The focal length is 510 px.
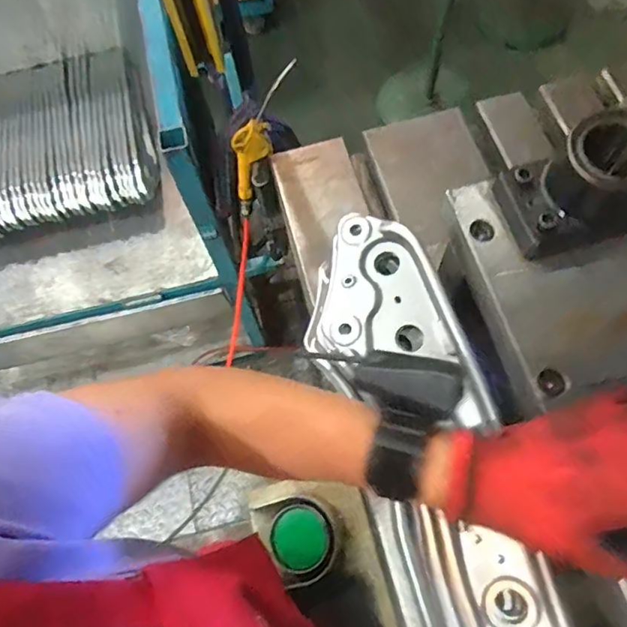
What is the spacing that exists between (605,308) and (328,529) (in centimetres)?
35.3

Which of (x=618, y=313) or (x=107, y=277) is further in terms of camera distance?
(x=107, y=277)

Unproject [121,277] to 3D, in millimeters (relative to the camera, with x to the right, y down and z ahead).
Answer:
(-394, -75, 1035)

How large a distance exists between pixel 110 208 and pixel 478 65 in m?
1.70

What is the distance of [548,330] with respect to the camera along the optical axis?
382 mm

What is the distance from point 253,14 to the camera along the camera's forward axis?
1.77 m

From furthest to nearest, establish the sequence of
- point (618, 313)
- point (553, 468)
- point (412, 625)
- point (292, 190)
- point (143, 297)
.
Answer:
point (143, 297) → point (292, 190) → point (412, 625) → point (618, 313) → point (553, 468)

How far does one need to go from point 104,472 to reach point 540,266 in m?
0.34

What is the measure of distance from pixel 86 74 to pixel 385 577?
110.1cm

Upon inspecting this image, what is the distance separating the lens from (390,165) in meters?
0.71

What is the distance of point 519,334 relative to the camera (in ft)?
1.25

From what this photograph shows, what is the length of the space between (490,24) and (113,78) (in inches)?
58.64

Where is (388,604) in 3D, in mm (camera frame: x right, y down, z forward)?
(80, 311, 542)

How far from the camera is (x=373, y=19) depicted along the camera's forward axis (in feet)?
6.22

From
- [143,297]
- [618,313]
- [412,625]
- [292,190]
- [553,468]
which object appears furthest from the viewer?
[143,297]

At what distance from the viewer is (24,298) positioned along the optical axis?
1.08m

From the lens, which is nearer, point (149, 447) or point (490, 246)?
point (149, 447)

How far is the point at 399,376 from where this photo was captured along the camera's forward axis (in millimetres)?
325

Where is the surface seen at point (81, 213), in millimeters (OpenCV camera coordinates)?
(-456, -197, 993)

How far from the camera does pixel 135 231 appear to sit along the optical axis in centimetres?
104.0

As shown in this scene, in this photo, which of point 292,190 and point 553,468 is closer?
point 553,468

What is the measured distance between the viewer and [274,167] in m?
0.70
